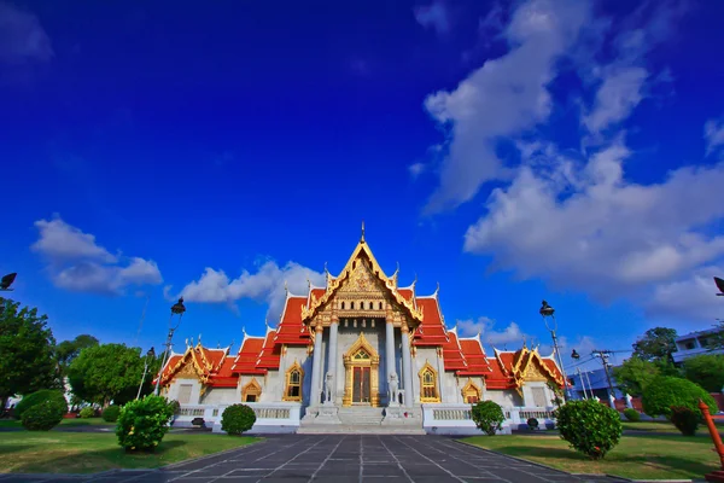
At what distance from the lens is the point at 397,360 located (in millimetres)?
26781

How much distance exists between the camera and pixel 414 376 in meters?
27.5

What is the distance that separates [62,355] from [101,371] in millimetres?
30612

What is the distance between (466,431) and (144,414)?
17321 mm

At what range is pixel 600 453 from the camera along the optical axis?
9.59m

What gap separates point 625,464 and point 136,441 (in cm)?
1302

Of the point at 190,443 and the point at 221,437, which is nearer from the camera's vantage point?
the point at 190,443

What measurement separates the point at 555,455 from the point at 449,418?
1150 centimetres

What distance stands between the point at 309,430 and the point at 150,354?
27991 millimetres

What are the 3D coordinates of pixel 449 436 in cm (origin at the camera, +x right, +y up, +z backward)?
(471, -1048, -1920)

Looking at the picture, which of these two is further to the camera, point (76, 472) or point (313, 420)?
point (313, 420)

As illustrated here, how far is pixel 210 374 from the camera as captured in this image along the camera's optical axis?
3011 centimetres

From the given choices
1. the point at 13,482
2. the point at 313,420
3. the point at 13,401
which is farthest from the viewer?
the point at 13,401

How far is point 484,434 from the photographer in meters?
19.8

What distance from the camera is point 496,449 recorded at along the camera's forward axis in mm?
12562

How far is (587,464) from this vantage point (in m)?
9.21

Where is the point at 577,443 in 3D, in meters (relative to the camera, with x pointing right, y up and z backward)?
(5.92, -5.55, -9.80)

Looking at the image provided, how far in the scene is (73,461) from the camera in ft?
28.1

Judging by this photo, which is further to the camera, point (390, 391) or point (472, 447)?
point (390, 391)

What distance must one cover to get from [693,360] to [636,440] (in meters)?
38.7

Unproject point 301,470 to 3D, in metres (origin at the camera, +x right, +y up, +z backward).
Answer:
(-1.43, -5.37, -8.38)

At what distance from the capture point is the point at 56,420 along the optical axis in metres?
16.3

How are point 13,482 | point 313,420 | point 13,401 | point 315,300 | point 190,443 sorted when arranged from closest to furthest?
point 13,482 < point 190,443 < point 313,420 < point 315,300 < point 13,401
